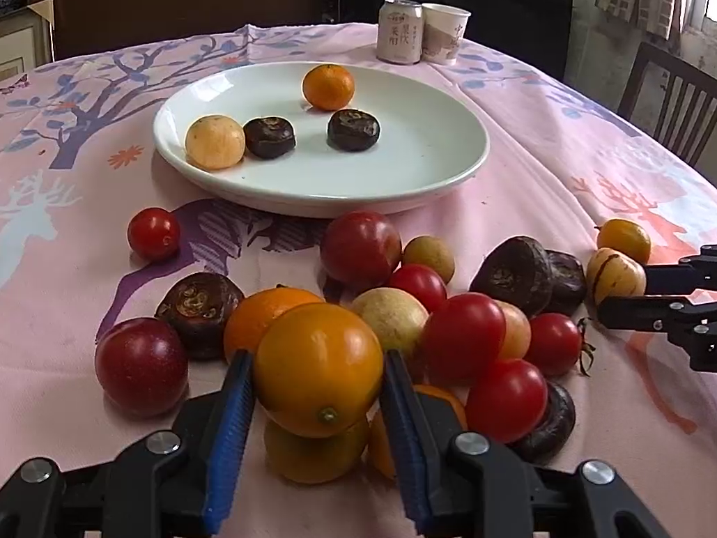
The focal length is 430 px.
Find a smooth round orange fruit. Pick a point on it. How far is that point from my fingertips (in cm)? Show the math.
Where the fingertips would meet: pixel (315, 369), depth ≈ 13.1 cm
Smooth round orange fruit: pixel (320, 359), depth ≈ 10.2 cm
Forward = object depth - fingertip depth = 10.2 - 13.1 = -2.9 cm
Right of the fingertips ≈ 0.1 cm
Down from the fingertips ≈ -1.0 cm
Straight-line distance = √(forward² + right² + down²) = √((-2.9)² + 0.1² + (-1.0)²) = 3.1 cm
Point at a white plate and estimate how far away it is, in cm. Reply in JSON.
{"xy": [432, 143], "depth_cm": 33.6}
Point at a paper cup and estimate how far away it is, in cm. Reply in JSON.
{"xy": [444, 23], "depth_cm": 52.2}
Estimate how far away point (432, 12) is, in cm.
51.9
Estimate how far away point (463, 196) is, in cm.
29.5
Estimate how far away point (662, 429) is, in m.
0.142
